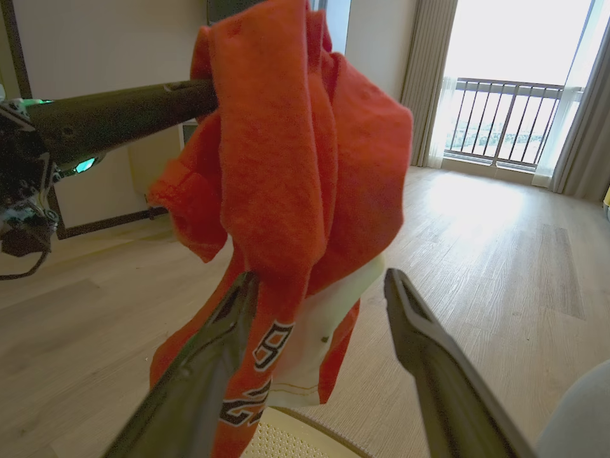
In terms of depth, which comes first from the camera: pixel (459, 221) or pixel (394, 44)?
pixel (459, 221)
Please determine how far apart pixel (394, 44) and pixel (349, 192) are.
3.53 metres
pixel (460, 105) vs pixel (605, 180), which is further away
pixel (460, 105)
Taking depth into account, what's the distance between pixel (605, 180) and pixel (606, 127)?
0.46 metres
